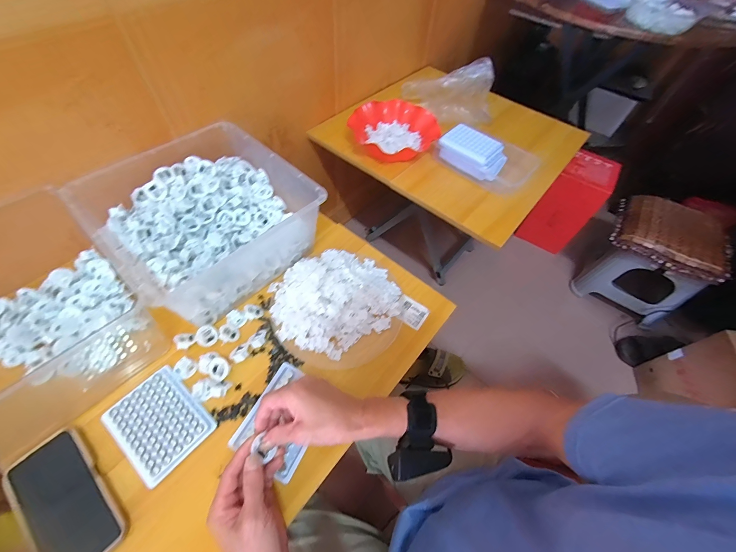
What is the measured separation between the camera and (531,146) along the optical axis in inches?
38.33

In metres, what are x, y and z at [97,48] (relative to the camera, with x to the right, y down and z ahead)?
(-0.365, -0.306, 0.418)

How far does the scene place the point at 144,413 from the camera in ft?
1.380

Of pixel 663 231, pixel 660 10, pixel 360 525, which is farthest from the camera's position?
pixel 663 231

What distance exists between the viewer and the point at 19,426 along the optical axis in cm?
41.9

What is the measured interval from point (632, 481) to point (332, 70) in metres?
0.867

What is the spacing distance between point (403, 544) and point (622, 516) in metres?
0.294

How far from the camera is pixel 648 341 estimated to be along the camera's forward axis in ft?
2.982

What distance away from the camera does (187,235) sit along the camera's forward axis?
544mm

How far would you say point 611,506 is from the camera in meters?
0.234

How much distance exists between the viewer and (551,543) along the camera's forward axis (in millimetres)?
253

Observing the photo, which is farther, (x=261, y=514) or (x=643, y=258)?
(x=643, y=258)

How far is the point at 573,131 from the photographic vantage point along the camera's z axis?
0.866m

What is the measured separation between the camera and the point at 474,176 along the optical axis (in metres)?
0.733

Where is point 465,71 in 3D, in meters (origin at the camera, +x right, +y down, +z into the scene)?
(0.253, -0.531, 0.805)

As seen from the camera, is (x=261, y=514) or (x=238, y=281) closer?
(x=261, y=514)

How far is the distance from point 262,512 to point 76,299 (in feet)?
1.426

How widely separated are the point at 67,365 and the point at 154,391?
4.71 inches

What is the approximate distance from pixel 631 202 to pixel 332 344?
1.025 metres

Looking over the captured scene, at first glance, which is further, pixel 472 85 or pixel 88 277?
pixel 472 85

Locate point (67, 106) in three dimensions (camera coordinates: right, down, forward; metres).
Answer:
(-0.420, -0.237, 0.434)

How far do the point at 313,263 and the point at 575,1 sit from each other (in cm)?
94.2

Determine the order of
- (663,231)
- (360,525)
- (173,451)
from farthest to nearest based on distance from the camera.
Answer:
1. (663,231)
2. (360,525)
3. (173,451)
